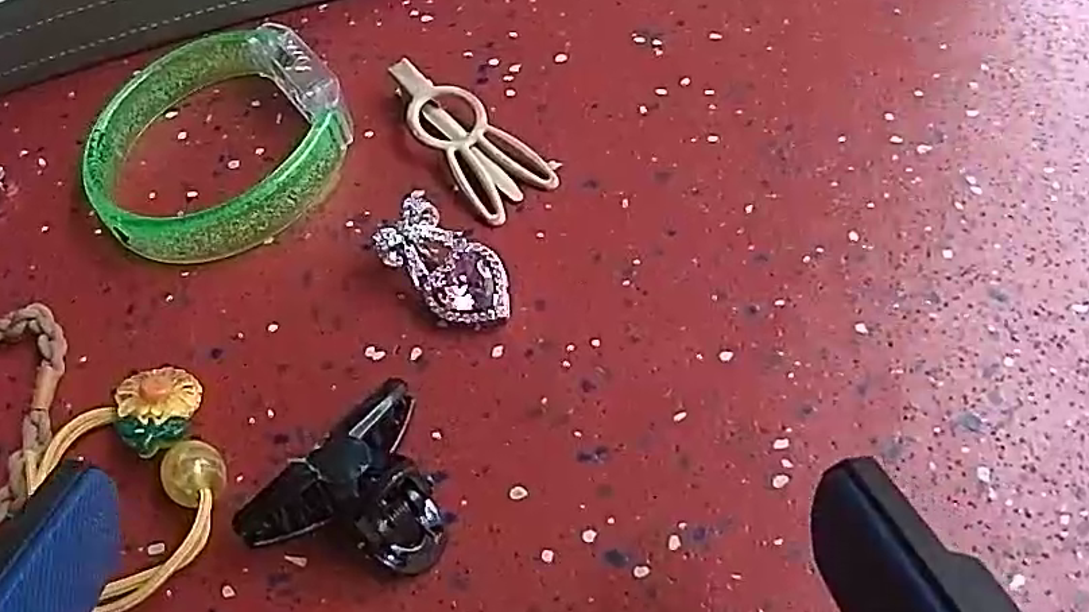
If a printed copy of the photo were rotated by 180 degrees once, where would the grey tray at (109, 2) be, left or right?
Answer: right
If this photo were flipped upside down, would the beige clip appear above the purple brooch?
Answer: no
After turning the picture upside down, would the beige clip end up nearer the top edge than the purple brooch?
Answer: no
